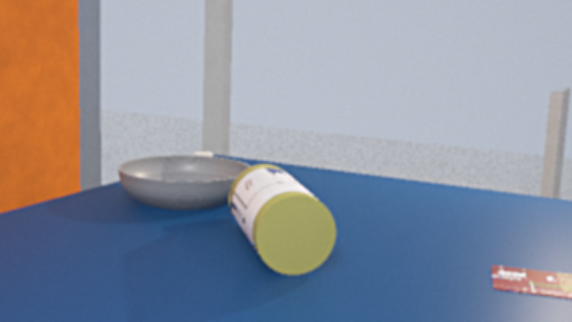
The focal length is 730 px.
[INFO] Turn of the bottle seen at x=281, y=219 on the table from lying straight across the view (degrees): 76
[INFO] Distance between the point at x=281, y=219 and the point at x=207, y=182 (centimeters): 17.8
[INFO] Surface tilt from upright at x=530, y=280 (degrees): 90
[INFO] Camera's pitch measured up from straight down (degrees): 79
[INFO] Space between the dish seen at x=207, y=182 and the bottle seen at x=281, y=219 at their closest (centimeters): 1.5
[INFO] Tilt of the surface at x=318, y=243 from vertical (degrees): 0
